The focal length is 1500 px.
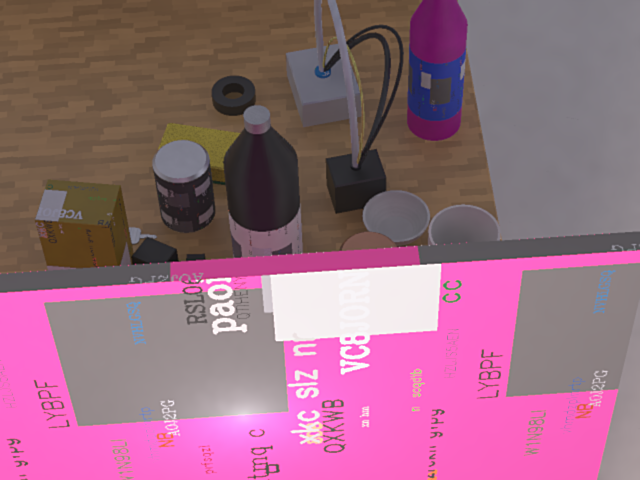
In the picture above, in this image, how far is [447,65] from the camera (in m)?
1.982

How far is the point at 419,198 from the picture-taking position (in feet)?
6.513

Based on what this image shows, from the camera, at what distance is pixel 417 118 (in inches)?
81.57

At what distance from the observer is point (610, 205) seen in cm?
310.2

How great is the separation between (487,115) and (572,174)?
242mm

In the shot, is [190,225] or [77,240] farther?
[190,225]

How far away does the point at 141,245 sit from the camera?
1922mm

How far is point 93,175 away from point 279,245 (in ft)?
1.220

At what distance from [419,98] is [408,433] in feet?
2.401

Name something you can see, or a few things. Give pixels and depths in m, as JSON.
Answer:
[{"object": "bottle", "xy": [262, 190], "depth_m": 1.738}, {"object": "box", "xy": [83, 225], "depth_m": 1.807}]

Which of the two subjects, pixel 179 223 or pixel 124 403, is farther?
pixel 179 223

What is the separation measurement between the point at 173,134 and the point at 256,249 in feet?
1.028

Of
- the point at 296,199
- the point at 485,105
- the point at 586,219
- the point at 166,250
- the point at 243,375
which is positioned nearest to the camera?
the point at 243,375

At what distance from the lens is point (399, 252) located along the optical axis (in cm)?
122.2

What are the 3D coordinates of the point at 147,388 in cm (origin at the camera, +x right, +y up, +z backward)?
(-15.2, -13.1, -132.5)

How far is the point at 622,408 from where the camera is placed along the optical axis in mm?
2791

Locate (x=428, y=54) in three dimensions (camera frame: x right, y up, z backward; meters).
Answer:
(0.142, 0.243, -1.968)

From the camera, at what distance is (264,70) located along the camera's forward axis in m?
2.189
